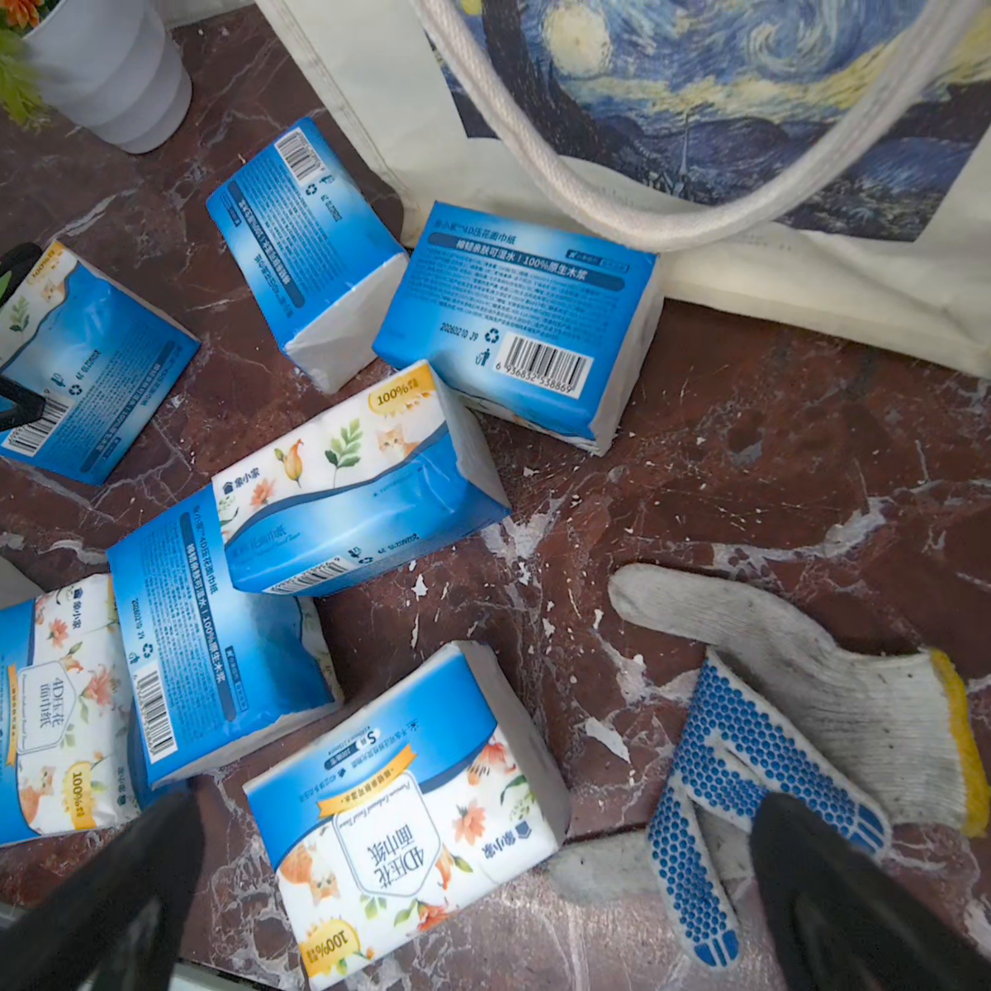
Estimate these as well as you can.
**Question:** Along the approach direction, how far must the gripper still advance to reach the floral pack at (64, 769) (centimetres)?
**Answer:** 14.9cm

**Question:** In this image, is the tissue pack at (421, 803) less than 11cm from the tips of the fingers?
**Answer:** Nope

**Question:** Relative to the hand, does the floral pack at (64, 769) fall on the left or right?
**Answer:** Left

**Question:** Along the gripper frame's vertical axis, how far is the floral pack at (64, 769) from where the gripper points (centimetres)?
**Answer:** 17.5cm down

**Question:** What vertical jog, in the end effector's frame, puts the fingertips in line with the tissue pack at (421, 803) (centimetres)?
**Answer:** 13.4cm down

